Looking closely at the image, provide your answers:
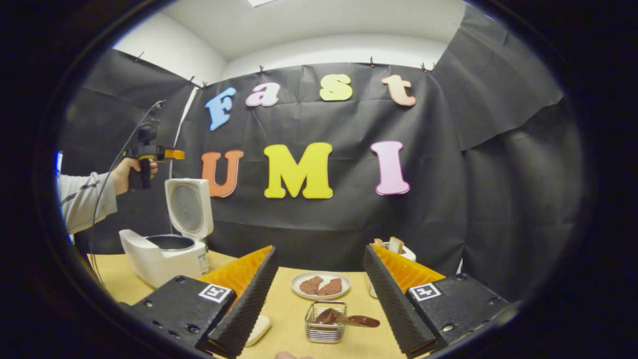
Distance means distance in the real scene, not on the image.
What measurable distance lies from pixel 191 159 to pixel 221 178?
35.2 centimetres

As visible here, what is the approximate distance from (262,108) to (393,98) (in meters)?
0.821

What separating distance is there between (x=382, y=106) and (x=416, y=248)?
2.942 ft

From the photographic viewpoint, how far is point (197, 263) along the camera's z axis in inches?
16.72

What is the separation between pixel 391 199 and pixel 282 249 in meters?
0.624

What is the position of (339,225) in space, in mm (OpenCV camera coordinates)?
(99, 255, 825)

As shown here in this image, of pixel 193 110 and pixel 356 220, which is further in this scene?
pixel 193 110

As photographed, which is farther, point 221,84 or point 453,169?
point 221,84

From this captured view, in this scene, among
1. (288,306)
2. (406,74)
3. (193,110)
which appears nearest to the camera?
(288,306)

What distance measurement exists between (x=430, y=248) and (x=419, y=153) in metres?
0.581

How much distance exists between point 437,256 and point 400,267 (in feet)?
3.008

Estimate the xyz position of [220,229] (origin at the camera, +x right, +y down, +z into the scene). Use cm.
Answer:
(-57.5, 33.4, 88.0)

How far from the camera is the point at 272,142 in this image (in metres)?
0.950

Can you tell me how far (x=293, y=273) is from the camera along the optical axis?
2.054 ft

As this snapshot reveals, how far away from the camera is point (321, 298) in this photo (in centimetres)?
41.5

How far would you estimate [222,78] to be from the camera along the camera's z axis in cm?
153.9

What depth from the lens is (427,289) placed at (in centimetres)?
6.1

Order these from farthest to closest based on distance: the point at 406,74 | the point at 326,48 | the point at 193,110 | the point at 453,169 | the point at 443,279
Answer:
the point at 326,48, the point at 193,110, the point at 406,74, the point at 453,169, the point at 443,279

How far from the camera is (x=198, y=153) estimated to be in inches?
39.31

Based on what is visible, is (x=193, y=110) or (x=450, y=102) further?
(x=193, y=110)

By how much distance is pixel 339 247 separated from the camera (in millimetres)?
805

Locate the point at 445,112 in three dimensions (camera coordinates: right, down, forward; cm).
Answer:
(78.1, -46.7, 80.6)

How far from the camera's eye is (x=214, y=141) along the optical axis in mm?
1001
